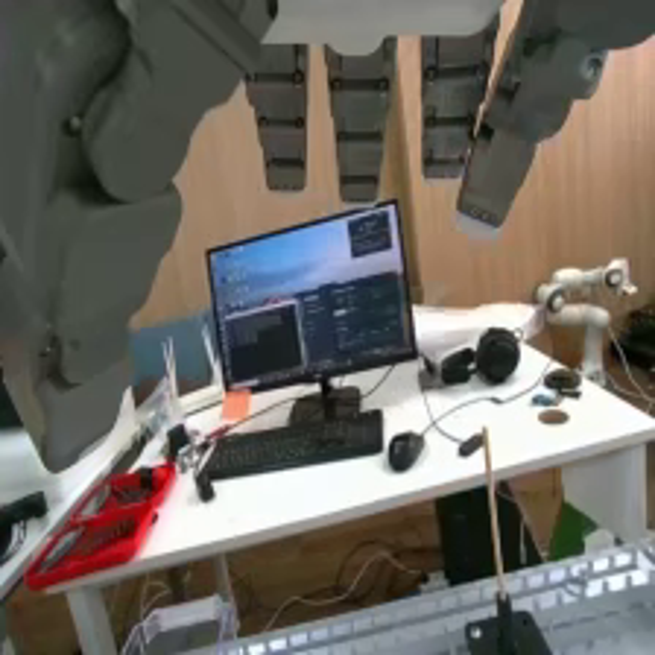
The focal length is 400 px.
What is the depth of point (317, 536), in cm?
194.3
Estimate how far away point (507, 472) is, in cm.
74.4
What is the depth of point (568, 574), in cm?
44.3
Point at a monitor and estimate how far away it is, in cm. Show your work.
Pixel: (317, 302)
Opposite edges: (216, 321), (405, 284)
Apparent span = √((405 - 216)² + (321 - 284)²) = 193 px
True span ≈ 53.0 cm
Distance from the camera = focal length × true span / apparent span = 400 × 53.0 / 193 = 109.8 cm
